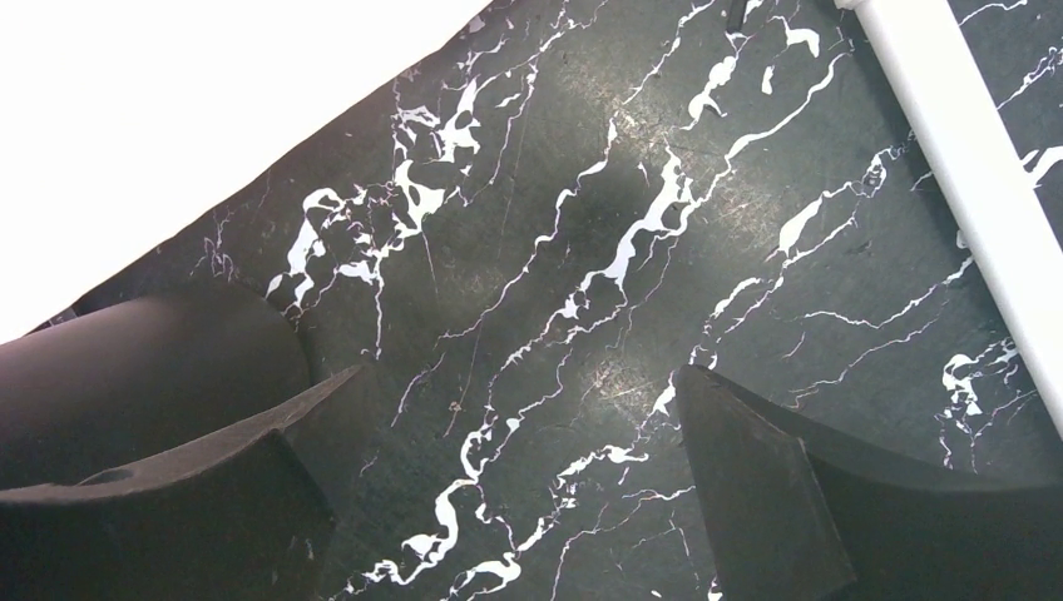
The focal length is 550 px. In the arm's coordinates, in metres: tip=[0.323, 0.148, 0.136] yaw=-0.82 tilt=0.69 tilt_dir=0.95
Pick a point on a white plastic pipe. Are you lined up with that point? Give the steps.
White plastic pipe: pixel (909, 25)
Where the gripper would land if lowered straight down: (552, 293)
Error right in the image ≈ 0.133 m
Error up in the image ≈ 0.109 m
Image right, in the arm's axes = (cos(yaw), sin(yaw)) = (cos(-0.82), sin(-0.82)) = (0.682, -0.731)
Image up, in the arm's axes = (-sin(yaw), cos(yaw)) = (0.731, 0.682)
Move = error right × image right + error up × image up = 0.133 × (0.682, -0.731) + 0.109 × (0.731, 0.682) = (0.170, -0.023) m
New position = tip + move = (0.323, 0.148) + (0.170, -0.023) = (0.493, 0.125) m
Length of the move = √(0.170² + (-0.023)²) = 0.172 m
Lined up (within 0.02 m)? 0.172 ≥ 0.02, so no
